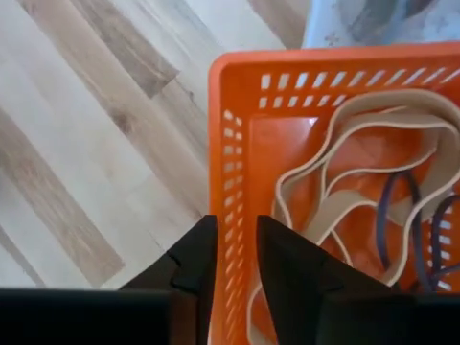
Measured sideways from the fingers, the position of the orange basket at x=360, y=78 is 0.049 metres to the right.
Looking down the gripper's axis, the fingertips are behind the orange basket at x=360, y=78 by 0.031 metres.
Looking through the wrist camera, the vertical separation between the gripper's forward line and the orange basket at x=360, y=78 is 0.049 metres up.
